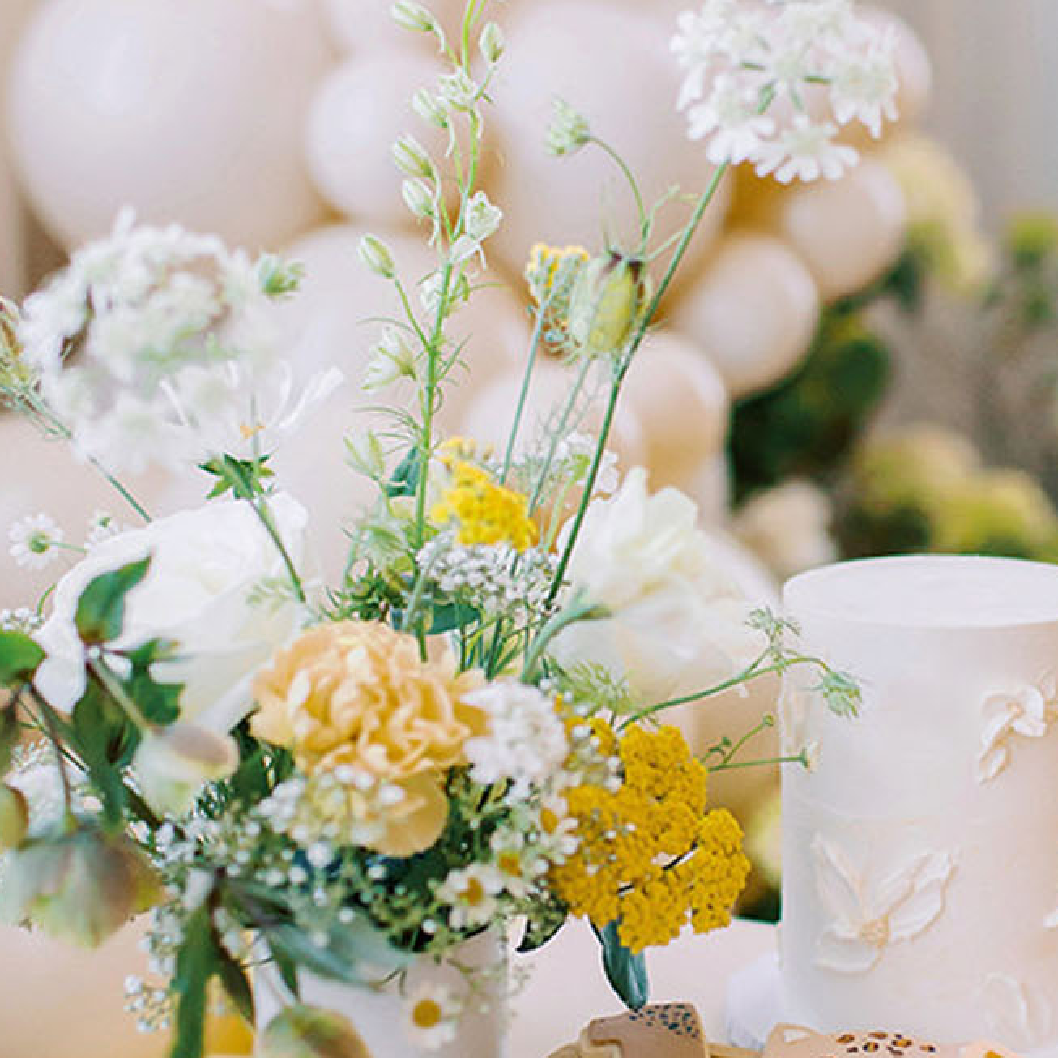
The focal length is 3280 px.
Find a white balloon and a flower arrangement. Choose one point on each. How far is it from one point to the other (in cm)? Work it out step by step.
White balloon: at (167, 93), depth ≈ 194.5 cm
Flower arrangement: at (430, 621), depth ≈ 133.7 cm
Offset across the image ≈ 37.7 cm
Depth offset = 194.5 - 133.7 = 60.8 cm
Straight-line distance = √(offset across the image² + depth offset²) = √(37.7² + 60.8²) = 71.5 cm
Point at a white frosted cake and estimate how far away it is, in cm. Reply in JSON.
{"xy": [950, 801], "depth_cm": 139.7}
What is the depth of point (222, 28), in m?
1.949
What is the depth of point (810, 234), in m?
2.362
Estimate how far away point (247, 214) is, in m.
1.998
